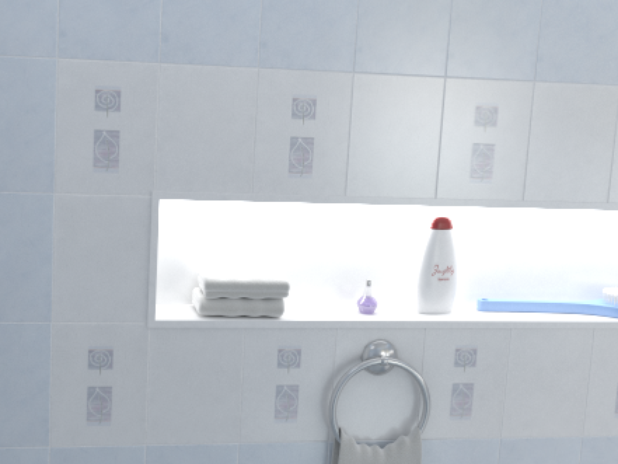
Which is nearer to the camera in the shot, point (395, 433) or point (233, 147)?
point (233, 147)

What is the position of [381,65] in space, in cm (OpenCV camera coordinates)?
(19, -43, 327)

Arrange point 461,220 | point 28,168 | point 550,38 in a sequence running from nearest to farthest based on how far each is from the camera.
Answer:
1. point 28,168
2. point 550,38
3. point 461,220

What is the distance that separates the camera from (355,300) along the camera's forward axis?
3558mm

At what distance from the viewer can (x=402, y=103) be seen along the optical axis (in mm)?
3300

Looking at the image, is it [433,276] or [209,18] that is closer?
[209,18]

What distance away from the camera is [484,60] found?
334 cm

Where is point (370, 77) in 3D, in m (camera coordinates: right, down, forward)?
(0.16, -0.40, 3.27)

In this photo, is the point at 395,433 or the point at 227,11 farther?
the point at 395,433

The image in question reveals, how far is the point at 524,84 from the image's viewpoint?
3380mm

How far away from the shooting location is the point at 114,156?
313cm

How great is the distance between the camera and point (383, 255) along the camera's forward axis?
3557 mm

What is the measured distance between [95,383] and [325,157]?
0.84 meters

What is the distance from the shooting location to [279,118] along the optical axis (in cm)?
322

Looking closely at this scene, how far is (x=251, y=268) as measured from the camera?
3.46 meters

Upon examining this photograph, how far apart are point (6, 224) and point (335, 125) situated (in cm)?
88

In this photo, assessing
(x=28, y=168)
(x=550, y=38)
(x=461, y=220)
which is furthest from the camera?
(x=461, y=220)

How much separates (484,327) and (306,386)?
0.52 metres

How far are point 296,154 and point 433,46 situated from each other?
0.46 m

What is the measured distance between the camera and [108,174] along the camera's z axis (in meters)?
3.13

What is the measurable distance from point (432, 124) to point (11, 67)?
1.10 m

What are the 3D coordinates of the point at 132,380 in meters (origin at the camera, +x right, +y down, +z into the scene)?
(-0.46, 0.39, 3.23)

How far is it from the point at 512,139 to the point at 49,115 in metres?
1.23
